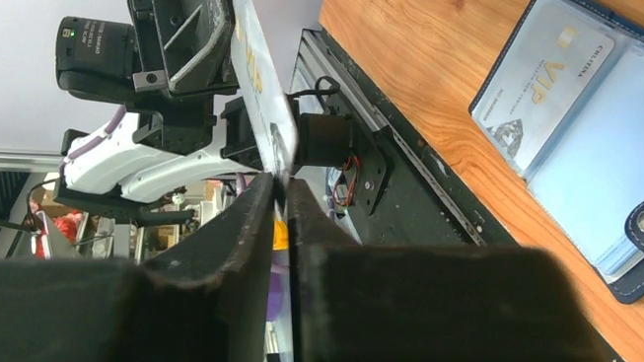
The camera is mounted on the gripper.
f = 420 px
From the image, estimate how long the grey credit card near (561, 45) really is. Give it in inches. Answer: It comes to about 3.5 inches.
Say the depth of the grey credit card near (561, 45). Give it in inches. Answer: Estimated at 9.1 inches.
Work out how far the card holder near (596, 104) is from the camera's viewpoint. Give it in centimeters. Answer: Its depth is about 21.1 centimeters.
